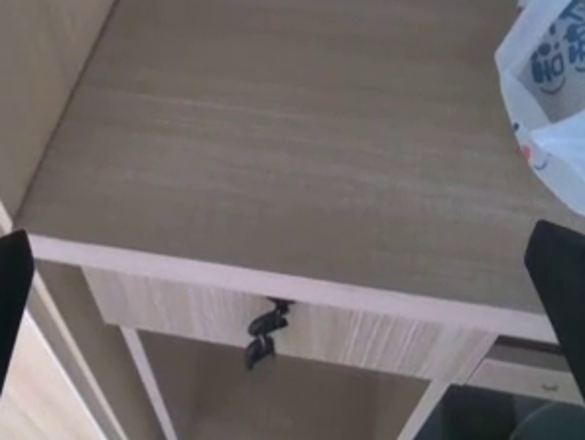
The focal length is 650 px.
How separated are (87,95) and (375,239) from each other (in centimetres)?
23.0

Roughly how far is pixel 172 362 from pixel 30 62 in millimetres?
434

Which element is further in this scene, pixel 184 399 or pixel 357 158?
pixel 184 399

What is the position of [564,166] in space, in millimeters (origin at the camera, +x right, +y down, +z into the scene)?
(143, -27, 365)

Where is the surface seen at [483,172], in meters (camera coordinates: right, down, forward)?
(0.123, -0.029, 0.441)

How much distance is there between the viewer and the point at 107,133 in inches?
17.28

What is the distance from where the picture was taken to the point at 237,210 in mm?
408

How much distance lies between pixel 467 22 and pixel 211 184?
25.5 cm

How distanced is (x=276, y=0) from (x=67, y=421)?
0.47m

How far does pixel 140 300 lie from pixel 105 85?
16.0cm

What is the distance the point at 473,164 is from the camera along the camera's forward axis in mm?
444

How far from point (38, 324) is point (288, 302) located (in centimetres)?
19.6

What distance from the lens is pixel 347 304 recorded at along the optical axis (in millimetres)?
394

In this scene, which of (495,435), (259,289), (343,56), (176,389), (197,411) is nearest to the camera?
(259,289)

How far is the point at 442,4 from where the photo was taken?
1.789ft

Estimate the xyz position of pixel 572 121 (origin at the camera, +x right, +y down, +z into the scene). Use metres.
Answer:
(0.137, -0.047, 0.341)

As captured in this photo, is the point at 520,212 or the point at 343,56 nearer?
the point at 520,212

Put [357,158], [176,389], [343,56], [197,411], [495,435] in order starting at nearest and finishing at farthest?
[357,158], [343,56], [176,389], [197,411], [495,435]

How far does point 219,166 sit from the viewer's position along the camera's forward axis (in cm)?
42.8

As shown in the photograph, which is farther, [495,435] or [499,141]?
[495,435]

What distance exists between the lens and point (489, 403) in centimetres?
109.2

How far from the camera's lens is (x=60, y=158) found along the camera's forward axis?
0.42 metres

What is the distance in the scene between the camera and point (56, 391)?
22.70 inches
